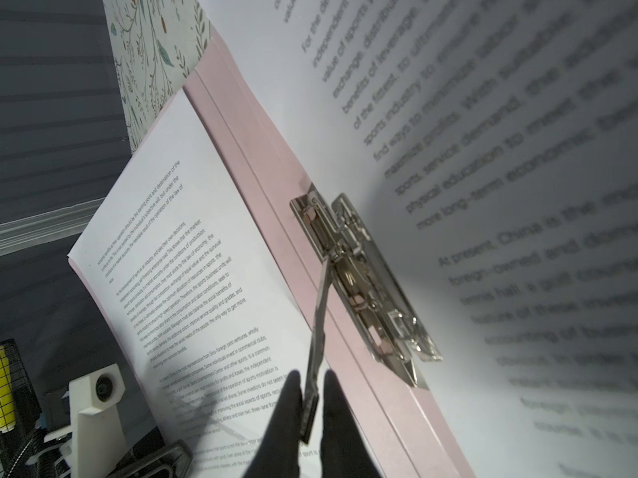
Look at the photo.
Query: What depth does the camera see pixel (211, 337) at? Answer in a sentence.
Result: It's about 19.4cm away.
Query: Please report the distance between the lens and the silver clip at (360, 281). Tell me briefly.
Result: Approximately 11.9cm.
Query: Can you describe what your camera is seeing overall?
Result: A pink folder with a metal clip along its spine lies with printed white pages on both sides, and dark gripper tips reach in from the bottom edge. The view is tilted, with a leafy patterned surface at the top and a dark ridged area on the left. A white device with a round dark spot and something yellow are at the lower left.
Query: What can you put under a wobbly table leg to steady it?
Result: A folded piece of cardboard
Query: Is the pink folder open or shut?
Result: Open
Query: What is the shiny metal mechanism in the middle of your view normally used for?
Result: Holding papers in a folder
